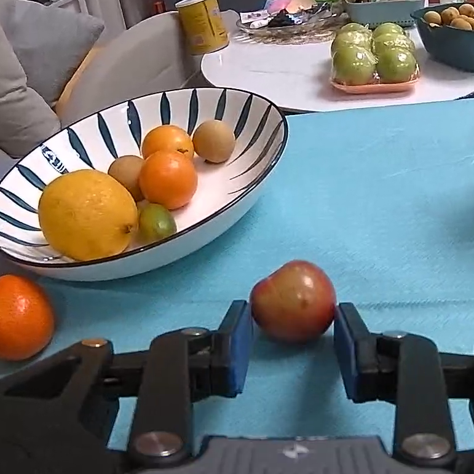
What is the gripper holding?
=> A round reddish fruit.
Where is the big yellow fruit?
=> The big yellow fruit is in the striped bowl.
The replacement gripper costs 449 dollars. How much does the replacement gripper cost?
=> The replacement gripper costs 449 dollars.
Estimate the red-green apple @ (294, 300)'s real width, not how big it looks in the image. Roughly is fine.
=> 1 in
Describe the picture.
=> A black gripper has its jaws around a reddish fruit on a blue cloth, near a striped bowl of fruit, with a white table holding wrapped green fruit behind.
